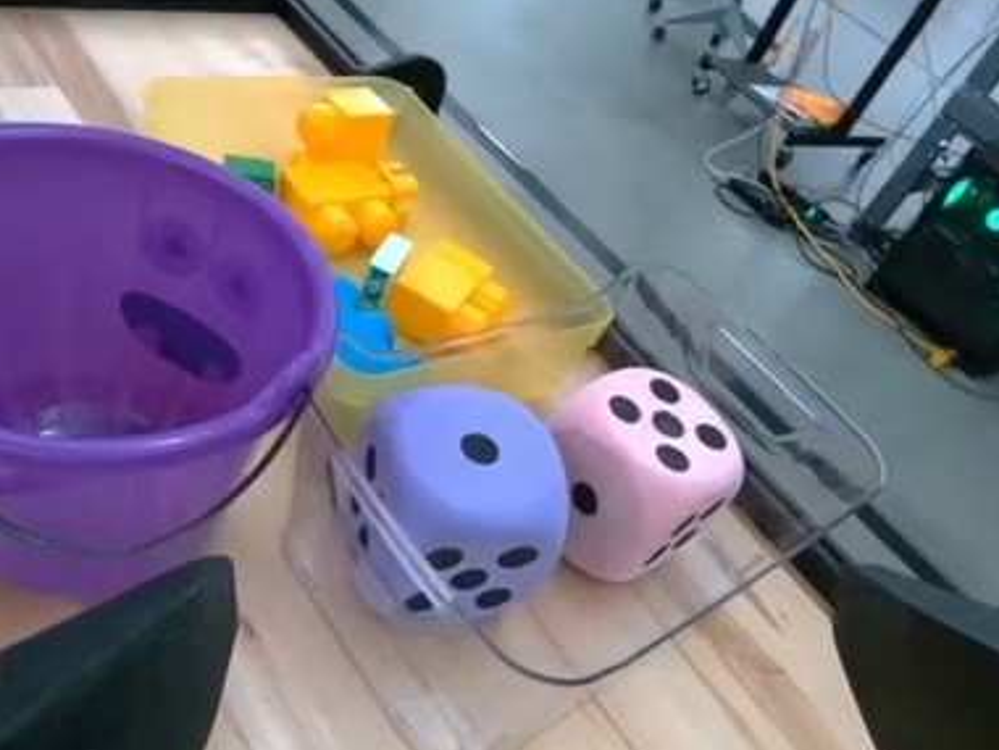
Suppose the frame were flipped horizontally; would the purple die at <456, 453> then be leftward of the pink die at <650, 448>?
A. no
B. yes
A

Is the x-value of the purple die at <456, 453> larger than that of the pink die at <650, 448> in the image?
A. yes
B. no
B

